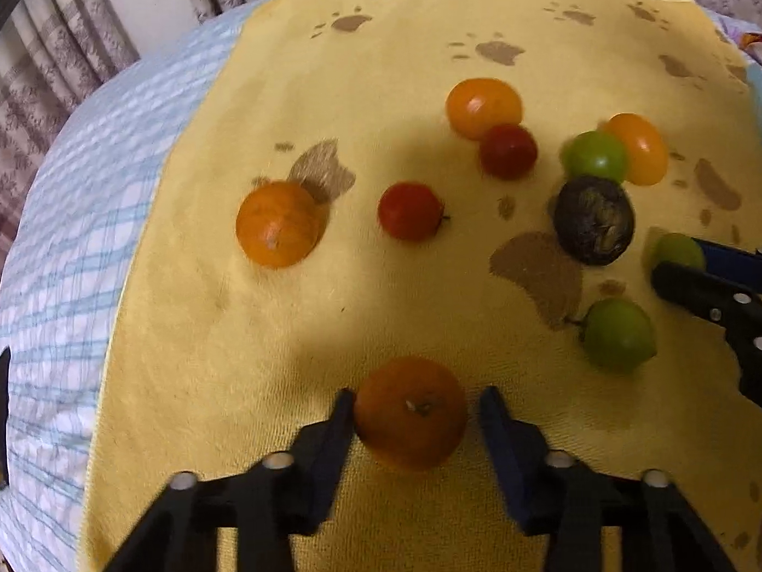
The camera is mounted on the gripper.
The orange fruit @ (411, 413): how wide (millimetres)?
35 millimetres
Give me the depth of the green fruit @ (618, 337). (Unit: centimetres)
10.7 centimetres
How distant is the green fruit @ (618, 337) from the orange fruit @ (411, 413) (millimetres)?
78 millimetres
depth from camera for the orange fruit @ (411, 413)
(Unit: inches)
3.8 inches
